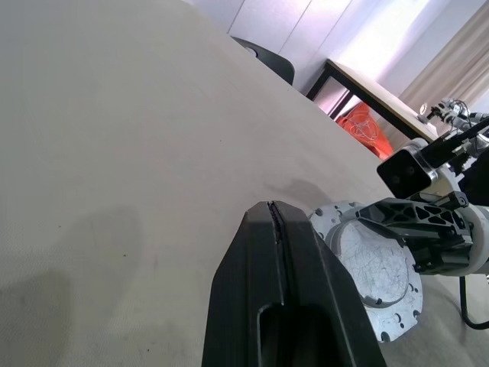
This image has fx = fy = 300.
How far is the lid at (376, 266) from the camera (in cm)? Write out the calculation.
True size ≈ 8.8 cm
Edges: (341, 203), (411, 327)
Size in the image = √((411 − 341)² + (327 − 203)²) = 142 px
Depth = focal length × true size ÷ size in the image = 300 × 8.8 ÷ 142 = 18.6 cm
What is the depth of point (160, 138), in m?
0.242
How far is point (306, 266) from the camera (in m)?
0.065
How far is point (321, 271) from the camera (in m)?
0.065
